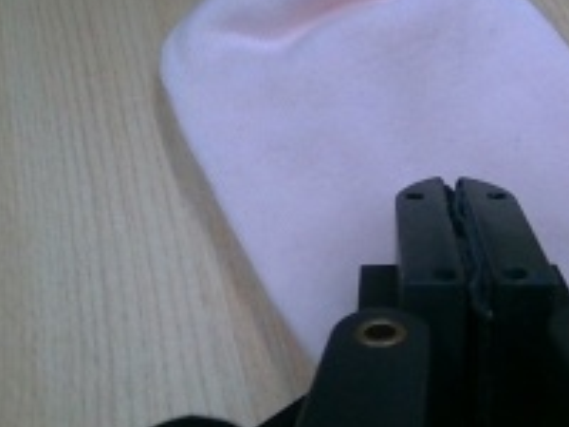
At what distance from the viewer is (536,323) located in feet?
0.209

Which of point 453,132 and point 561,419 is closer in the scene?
point 561,419

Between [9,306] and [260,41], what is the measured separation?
6.7cm

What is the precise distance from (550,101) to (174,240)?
0.077m

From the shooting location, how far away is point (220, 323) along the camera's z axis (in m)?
0.115

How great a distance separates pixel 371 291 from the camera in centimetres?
7.7

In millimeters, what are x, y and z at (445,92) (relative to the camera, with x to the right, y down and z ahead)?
(31, -23, 114)

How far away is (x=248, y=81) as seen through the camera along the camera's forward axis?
0.398ft

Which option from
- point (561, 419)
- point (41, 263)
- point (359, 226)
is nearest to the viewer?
point (561, 419)

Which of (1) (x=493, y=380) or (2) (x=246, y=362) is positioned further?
(2) (x=246, y=362)

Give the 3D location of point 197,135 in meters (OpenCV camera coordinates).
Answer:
(-0.016, -0.015, 0.124)

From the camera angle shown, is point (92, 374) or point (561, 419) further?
point (92, 374)

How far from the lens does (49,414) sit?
113 millimetres

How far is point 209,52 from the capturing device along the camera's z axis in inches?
4.96

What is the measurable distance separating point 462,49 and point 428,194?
0.047 m

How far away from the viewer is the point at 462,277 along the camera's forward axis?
0.216ft

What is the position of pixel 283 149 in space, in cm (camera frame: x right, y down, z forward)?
(0.0, -1.2, 11.3)

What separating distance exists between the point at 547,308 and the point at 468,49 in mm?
70

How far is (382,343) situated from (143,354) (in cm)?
6.4

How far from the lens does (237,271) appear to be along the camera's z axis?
0.119 meters

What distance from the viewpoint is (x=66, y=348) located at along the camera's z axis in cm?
11.8

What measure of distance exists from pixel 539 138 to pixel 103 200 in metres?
0.086

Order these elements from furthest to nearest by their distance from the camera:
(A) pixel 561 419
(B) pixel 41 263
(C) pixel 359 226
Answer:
(B) pixel 41 263 > (C) pixel 359 226 > (A) pixel 561 419
